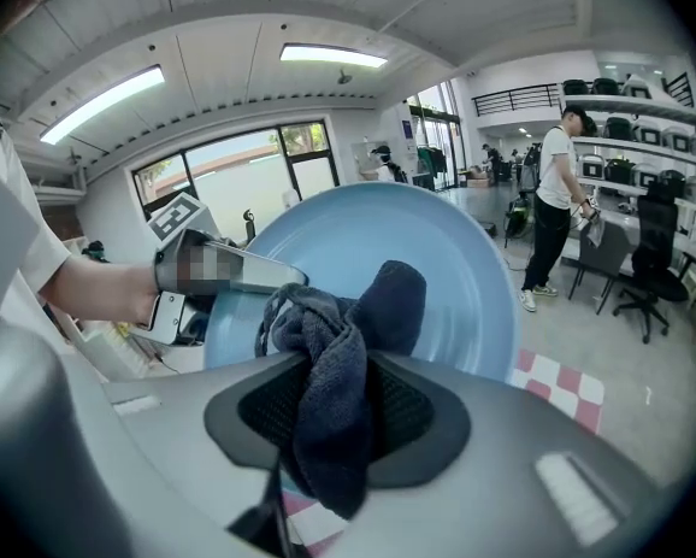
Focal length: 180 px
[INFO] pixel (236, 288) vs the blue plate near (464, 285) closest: the blue plate near (464, 285)
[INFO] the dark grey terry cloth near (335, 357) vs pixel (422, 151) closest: the dark grey terry cloth near (335, 357)
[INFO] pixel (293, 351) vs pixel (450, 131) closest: pixel (293, 351)
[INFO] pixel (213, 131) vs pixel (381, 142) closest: pixel (213, 131)
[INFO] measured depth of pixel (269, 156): 2.60 m
